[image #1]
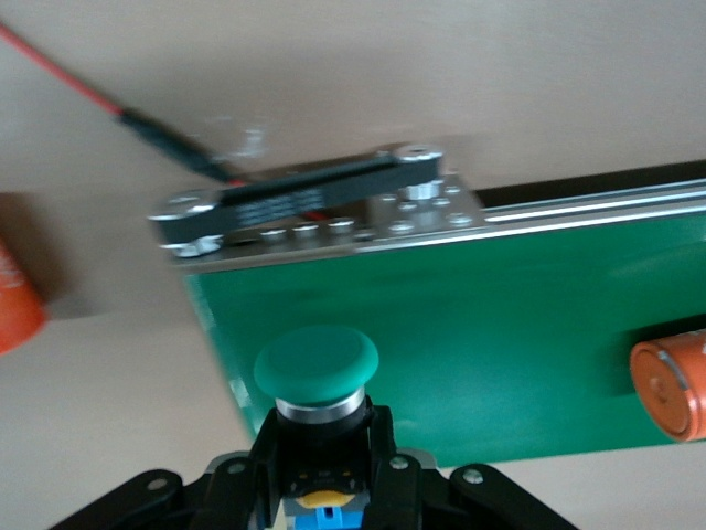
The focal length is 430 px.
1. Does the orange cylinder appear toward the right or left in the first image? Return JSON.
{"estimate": "right"}
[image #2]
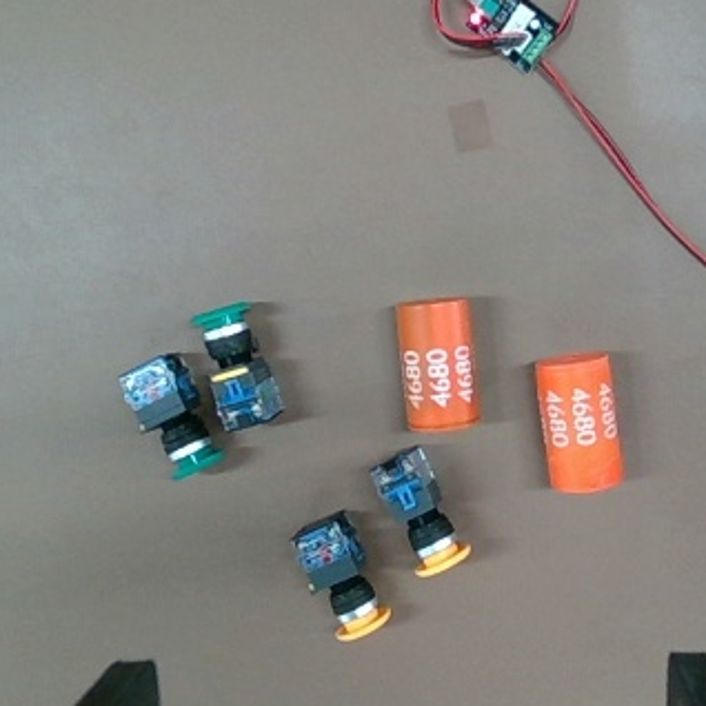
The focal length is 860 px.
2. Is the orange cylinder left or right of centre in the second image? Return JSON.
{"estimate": "right"}
